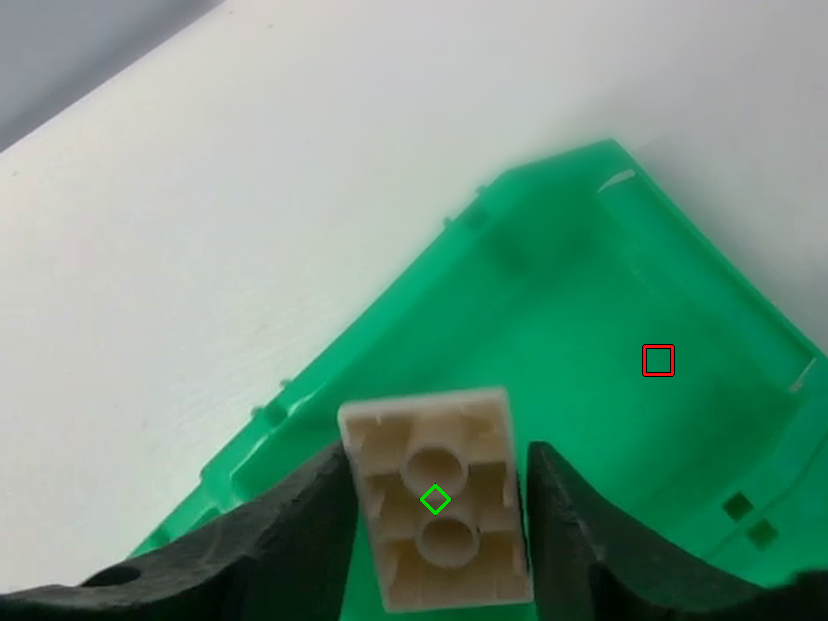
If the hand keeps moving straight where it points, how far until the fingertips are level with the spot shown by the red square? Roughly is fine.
9cm
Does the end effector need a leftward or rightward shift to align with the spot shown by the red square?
right
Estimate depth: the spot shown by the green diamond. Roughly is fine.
14cm
